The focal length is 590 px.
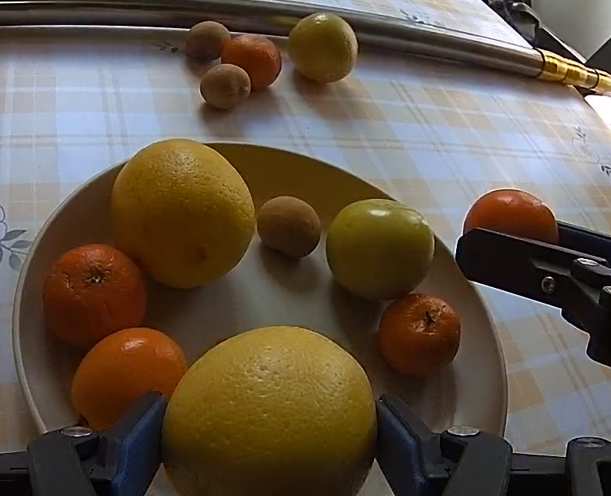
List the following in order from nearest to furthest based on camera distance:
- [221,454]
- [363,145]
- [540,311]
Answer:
[221,454] < [540,311] < [363,145]

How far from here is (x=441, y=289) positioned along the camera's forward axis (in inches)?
10.43

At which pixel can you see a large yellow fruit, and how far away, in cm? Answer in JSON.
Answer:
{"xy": [269, 430], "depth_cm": 11.2}

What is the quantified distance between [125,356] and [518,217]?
0.140 meters

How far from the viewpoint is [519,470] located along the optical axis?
9.1 cm

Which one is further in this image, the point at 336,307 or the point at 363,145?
the point at 363,145

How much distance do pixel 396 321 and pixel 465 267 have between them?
1.96 inches

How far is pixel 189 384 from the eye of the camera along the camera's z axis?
12.4cm

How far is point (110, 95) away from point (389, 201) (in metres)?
0.169

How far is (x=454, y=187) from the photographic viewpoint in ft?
1.169

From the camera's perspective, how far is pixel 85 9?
0.332 metres

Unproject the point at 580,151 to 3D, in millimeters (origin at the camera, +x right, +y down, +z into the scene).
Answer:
(237, -84, 460)

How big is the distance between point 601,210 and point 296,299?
0.281m

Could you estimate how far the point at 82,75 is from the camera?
1.028 ft

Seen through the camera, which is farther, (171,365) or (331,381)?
(171,365)

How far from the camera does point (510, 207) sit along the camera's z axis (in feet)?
0.653

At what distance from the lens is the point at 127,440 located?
10.2 centimetres

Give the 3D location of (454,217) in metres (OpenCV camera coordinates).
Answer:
(0.088, -0.018, 0.337)
